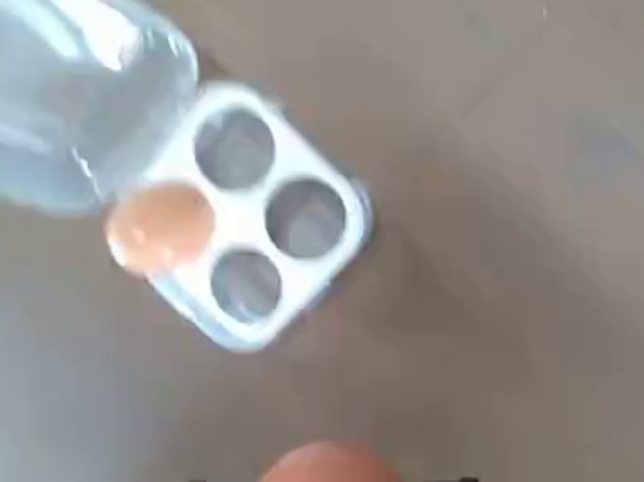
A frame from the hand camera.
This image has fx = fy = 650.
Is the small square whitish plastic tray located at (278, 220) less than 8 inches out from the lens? No.
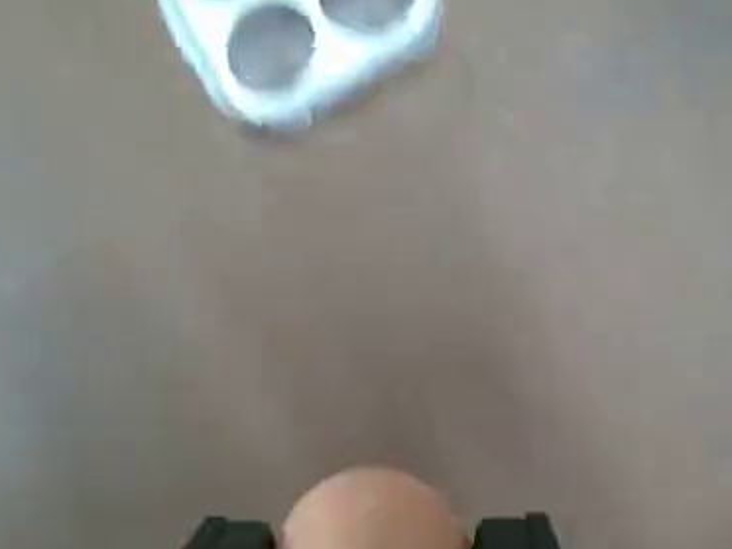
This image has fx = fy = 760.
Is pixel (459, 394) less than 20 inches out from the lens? Yes.
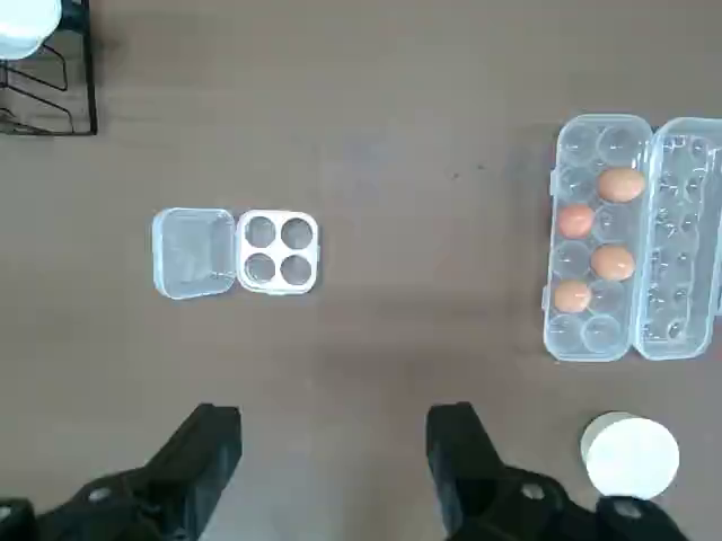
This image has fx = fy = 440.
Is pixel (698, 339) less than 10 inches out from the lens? No.
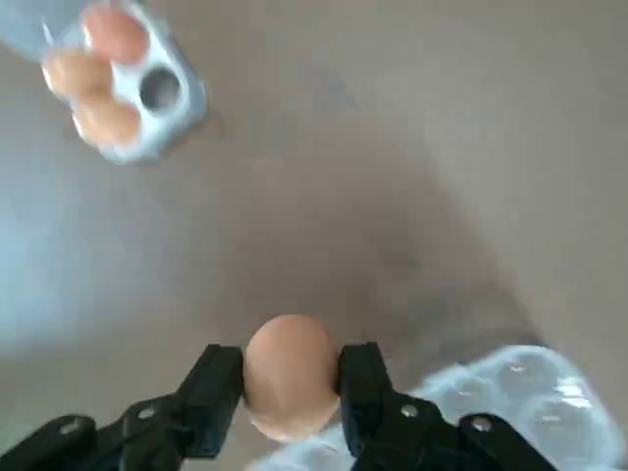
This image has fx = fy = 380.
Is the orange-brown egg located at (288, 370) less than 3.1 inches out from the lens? No.
